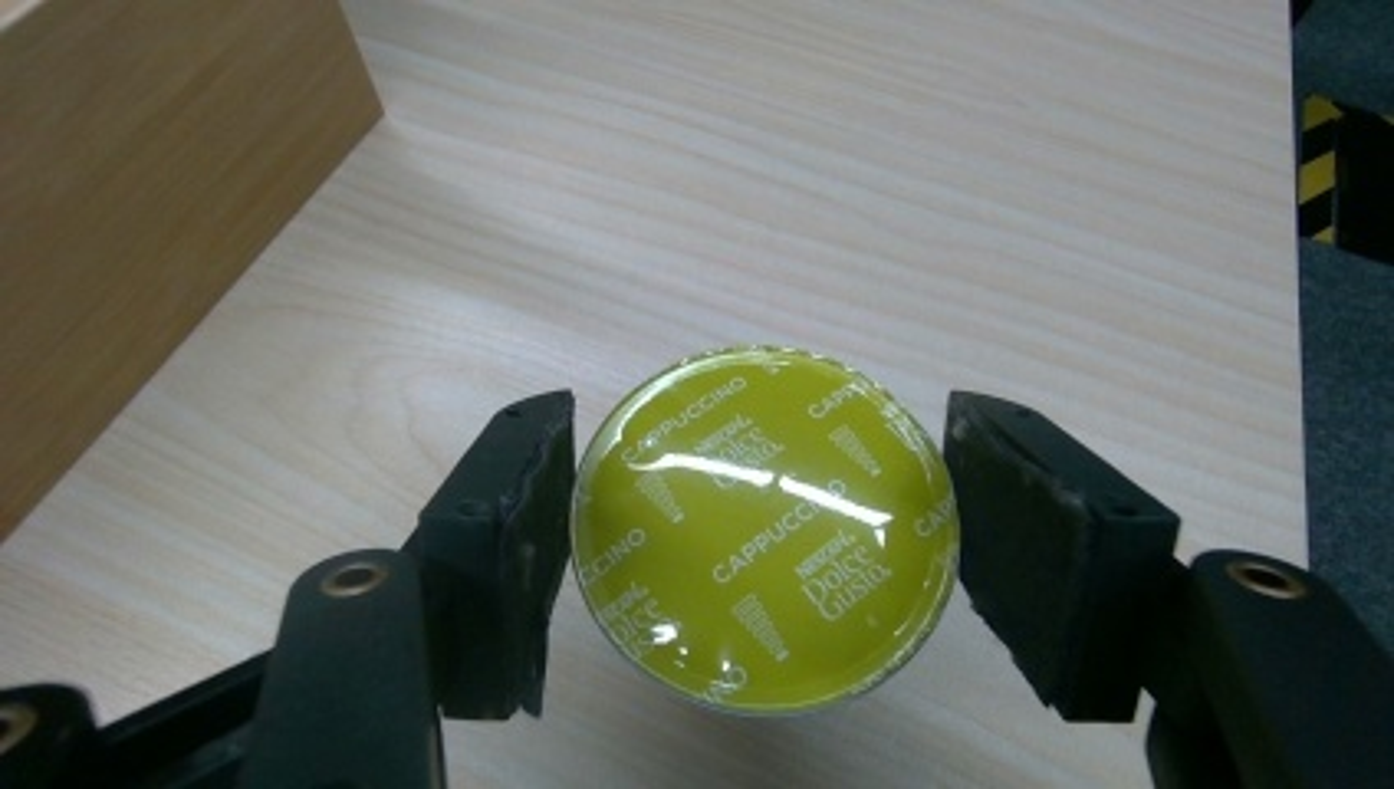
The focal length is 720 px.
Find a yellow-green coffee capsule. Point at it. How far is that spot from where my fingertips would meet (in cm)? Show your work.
Where the fingertips would meet: pixel (752, 435), depth ≈ 11.2 cm
Yellow-green coffee capsule: pixel (767, 517), depth ≈ 8.7 cm
Ahead = object depth - fingertip depth = 8.7 - 11.2 = -2.5 cm
Right of the fingertips ≈ 0.0 cm
Down from the fingertips ≈ 0.9 cm
Distance = √(ahead² + right² + down²) = √((-2.5)² + 0.0² + 0.9²) = 2.7 cm
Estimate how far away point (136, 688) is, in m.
0.142
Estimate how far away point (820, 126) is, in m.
0.227
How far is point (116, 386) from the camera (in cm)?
16.5
